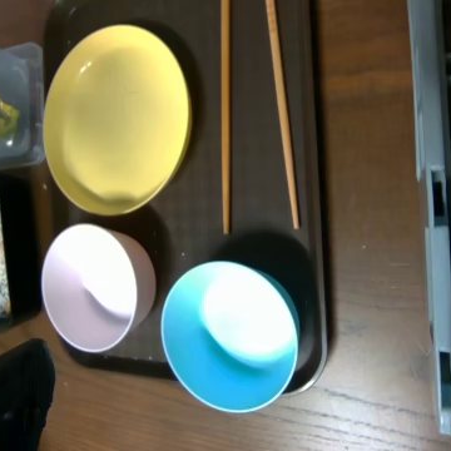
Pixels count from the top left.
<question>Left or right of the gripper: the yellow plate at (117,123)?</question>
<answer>That's left.</answer>
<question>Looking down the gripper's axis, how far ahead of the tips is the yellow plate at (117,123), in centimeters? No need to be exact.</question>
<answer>Looks like 34 cm.</answer>
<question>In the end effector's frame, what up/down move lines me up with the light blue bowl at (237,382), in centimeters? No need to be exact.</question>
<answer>Shift 20 cm down.</answer>
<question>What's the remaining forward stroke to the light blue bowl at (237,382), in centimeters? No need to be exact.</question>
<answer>Approx. 19 cm.</answer>
